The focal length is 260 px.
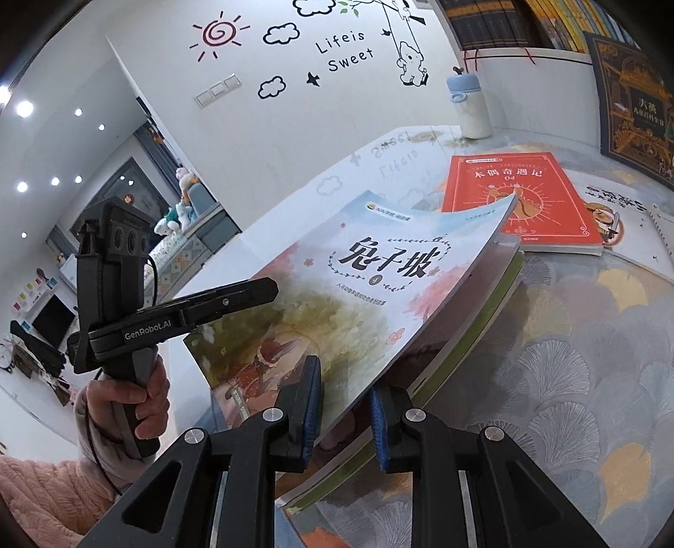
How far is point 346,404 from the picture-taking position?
10.0 centimetres

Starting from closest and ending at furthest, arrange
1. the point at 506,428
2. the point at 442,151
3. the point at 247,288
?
the point at 506,428 → the point at 247,288 → the point at 442,151

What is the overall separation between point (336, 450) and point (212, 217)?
1.53m

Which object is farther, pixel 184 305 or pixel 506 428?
pixel 184 305

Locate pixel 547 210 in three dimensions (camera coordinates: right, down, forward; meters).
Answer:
(0.204, -0.086, 0.181)

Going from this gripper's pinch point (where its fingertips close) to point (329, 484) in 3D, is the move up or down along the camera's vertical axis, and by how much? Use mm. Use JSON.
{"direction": "down", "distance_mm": 63}

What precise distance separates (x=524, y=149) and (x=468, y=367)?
15.73 inches

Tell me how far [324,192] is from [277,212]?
115 millimetres

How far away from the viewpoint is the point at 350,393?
0.10 meters

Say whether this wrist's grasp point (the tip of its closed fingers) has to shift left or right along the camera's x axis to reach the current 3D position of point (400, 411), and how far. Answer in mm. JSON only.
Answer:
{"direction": "right", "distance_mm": 20}

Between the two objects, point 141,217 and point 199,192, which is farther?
point 199,192

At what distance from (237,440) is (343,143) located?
166.0cm

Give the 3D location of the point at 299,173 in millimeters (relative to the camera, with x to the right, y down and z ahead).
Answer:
(-227, -712, 1359)

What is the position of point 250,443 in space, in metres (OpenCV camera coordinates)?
(-0.026, 0.042, 0.063)

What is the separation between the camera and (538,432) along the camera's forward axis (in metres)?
0.10

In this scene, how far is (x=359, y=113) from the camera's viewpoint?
1.35 metres

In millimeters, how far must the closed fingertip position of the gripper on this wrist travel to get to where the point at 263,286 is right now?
83

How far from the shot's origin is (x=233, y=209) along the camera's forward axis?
1294 mm

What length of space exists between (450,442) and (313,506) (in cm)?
12.4

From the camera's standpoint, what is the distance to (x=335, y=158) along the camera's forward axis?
4.652 ft

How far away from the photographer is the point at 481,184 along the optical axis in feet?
0.83

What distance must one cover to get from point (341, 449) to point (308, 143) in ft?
5.04

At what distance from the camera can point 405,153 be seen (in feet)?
1.51

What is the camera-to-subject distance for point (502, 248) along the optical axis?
146 millimetres

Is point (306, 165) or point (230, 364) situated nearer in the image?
point (230, 364)

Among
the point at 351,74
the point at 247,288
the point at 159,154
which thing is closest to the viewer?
the point at 247,288

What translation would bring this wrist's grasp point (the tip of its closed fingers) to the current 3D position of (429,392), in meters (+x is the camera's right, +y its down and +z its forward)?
(0.049, 0.016, 0.002)
